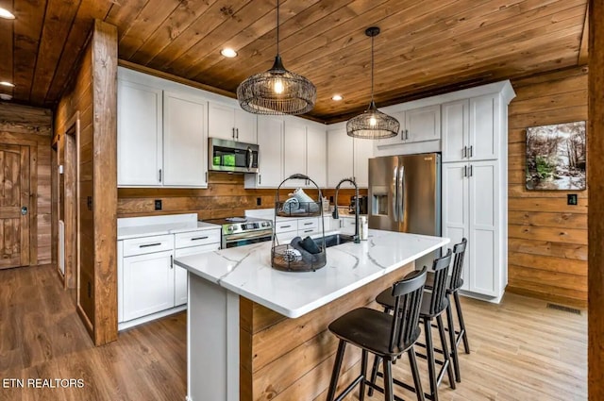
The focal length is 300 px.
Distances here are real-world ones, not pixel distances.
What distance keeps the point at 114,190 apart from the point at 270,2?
188cm

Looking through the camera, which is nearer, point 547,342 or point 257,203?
point 547,342

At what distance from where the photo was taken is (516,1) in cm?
204

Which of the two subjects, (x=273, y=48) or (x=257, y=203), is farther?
(x=257, y=203)

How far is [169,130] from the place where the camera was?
316 cm

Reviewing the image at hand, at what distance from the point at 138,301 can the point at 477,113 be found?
4003 millimetres

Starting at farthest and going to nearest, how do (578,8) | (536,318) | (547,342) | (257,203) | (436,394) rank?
(257,203) > (536,318) > (547,342) > (578,8) > (436,394)

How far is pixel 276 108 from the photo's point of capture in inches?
88.4

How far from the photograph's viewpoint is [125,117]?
2.84 metres

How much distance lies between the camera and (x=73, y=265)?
373 cm

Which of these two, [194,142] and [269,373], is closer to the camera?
[269,373]

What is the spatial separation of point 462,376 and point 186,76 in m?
3.89

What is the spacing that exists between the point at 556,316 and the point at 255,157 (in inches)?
147

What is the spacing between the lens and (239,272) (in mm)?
1455

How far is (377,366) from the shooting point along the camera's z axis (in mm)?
1696

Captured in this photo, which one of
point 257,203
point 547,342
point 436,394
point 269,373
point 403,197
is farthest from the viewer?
point 257,203

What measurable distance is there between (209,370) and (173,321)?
5.12ft

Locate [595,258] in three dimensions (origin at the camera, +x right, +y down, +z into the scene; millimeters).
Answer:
(710, 141, 719)

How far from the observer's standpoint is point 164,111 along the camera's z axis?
3.12 m

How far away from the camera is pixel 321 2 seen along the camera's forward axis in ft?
6.77

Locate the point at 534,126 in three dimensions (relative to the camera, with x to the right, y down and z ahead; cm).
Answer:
(266, -84, 341)

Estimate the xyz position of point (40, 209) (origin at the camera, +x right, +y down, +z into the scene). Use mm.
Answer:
(-4253, 153, 4836)

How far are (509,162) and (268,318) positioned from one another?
142 inches
